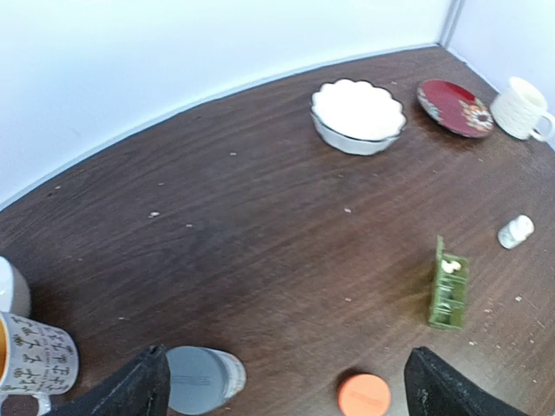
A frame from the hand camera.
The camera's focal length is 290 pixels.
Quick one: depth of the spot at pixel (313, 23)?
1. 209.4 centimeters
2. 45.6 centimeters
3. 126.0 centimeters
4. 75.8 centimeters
2.
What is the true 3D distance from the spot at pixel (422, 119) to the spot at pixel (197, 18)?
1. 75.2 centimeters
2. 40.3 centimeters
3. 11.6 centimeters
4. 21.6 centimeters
2.
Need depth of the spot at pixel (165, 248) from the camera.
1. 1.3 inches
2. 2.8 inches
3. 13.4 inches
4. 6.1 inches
3.
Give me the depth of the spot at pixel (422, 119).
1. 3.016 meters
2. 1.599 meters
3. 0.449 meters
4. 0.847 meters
3.
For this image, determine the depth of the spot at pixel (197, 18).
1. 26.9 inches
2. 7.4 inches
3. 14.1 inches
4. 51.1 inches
3.
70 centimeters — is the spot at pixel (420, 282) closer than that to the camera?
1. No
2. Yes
2.
